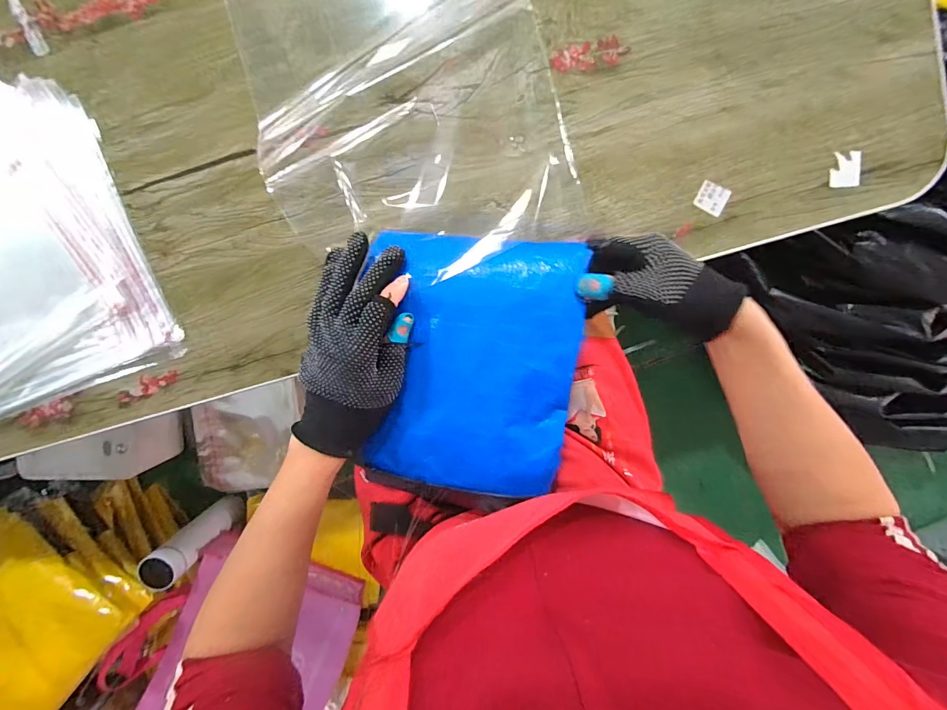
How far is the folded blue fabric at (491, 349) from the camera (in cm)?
34.2
